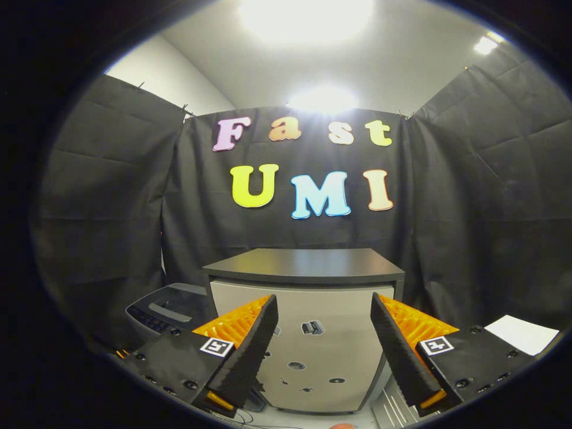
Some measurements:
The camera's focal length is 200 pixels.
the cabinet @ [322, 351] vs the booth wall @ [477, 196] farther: The booth wall
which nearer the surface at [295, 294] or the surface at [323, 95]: The surface at [295, 294]
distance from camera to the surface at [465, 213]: 643 millimetres
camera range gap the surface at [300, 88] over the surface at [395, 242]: 1320 millimetres
